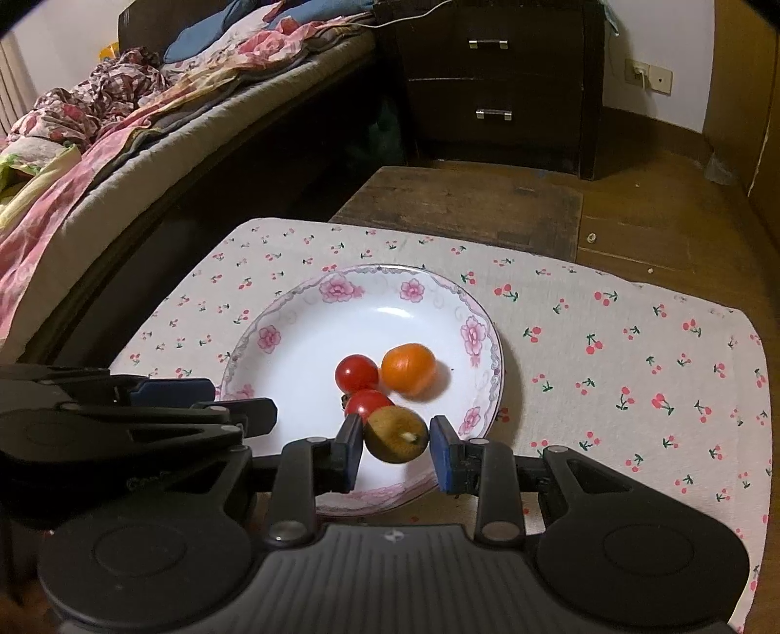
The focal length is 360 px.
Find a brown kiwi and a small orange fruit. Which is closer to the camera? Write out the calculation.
Brown kiwi: at (396, 435), depth ≈ 13.8 cm
Small orange fruit: at (408, 367), depth ≈ 22.1 cm
Compare the depths: 13.8 < 22.1
Closer to the camera: brown kiwi
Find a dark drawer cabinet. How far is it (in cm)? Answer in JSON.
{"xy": [493, 78], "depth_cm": 69.9}
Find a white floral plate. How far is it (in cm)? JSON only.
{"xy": [312, 341], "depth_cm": 27.5}
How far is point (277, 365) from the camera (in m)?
0.26
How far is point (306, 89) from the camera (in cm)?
55.6
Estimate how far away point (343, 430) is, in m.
0.12
